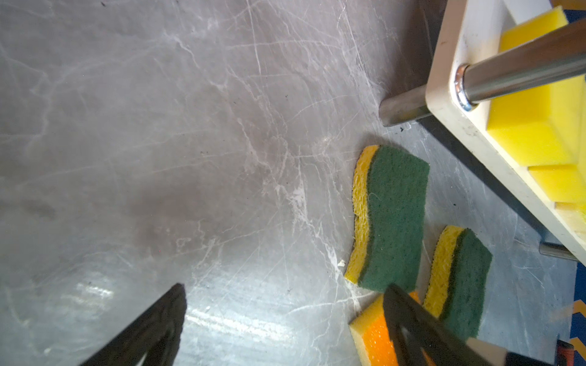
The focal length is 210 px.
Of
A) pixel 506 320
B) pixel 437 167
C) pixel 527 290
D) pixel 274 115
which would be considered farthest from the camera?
pixel 527 290

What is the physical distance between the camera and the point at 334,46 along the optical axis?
0.582 feet

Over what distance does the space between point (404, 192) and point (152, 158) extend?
190 mm

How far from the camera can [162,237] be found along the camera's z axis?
0.397 ft

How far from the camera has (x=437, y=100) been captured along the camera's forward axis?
0.143 metres

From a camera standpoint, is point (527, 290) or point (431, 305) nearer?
point (431, 305)

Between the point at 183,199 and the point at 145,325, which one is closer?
the point at 145,325

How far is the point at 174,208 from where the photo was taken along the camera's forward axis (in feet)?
0.406

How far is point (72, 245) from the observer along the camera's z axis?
0.104 metres

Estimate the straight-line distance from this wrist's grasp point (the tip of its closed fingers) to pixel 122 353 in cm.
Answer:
5.8

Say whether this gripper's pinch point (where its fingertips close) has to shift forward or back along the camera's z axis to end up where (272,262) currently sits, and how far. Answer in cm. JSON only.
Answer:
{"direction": "forward", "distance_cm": 5.7}

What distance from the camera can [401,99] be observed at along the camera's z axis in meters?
0.180

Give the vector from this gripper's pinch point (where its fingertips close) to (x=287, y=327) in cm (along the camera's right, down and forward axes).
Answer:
(0.2, 5.4, 6.2)

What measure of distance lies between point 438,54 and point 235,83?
14.9cm

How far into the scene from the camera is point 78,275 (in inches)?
4.13

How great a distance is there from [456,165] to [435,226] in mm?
82

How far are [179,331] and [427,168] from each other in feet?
0.716

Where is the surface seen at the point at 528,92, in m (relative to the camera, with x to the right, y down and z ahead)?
(0.167, -0.056, 0.141)

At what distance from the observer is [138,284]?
4.56 inches

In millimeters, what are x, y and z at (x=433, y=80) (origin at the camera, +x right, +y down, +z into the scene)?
(105, -66, 146)

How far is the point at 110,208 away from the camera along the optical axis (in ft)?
0.363

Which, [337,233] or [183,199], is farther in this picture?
[337,233]

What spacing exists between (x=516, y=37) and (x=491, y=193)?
0.224 meters

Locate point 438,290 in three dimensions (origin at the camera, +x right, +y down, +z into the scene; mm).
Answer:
(166, 113, 222)

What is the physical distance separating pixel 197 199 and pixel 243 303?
74mm

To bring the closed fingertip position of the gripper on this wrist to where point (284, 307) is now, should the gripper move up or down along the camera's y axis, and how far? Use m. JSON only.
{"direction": "down", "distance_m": 0.039}

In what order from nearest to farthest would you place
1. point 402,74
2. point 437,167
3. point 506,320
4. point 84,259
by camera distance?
point 84,259, point 402,74, point 437,167, point 506,320
